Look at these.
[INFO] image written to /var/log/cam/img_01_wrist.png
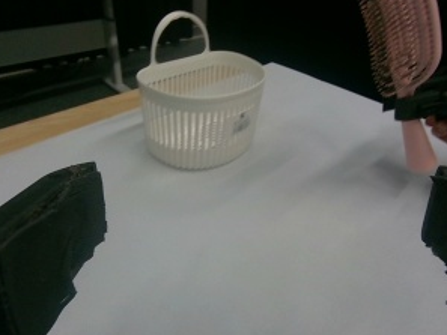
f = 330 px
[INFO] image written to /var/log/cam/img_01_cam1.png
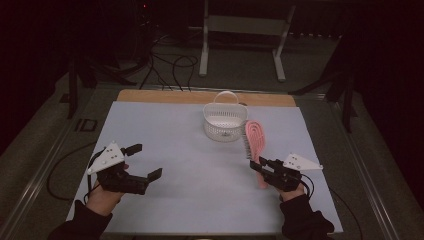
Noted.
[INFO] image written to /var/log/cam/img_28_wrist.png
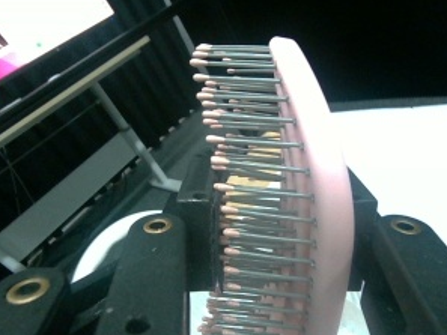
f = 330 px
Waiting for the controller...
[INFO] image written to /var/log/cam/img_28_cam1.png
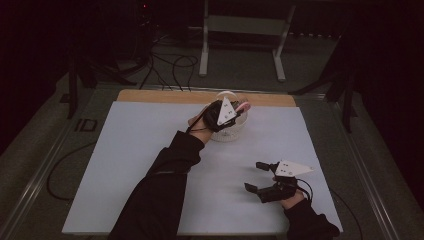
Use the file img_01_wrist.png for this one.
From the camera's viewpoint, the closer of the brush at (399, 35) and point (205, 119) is the brush at (399, 35).
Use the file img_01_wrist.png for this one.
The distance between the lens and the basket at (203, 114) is 345 millimeters.
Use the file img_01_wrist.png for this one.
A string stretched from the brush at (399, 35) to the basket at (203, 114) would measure 194 millimeters.
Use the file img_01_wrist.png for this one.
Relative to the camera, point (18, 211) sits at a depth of 63 millimeters.
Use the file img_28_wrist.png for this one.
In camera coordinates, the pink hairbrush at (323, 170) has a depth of 71 millimeters.
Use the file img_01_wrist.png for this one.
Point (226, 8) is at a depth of 1492 millimeters.
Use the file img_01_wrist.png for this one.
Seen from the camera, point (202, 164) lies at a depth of 393 millimeters.
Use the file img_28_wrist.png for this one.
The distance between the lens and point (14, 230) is 1412 millimeters.
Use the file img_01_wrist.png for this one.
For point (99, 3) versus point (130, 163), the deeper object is point (99, 3).
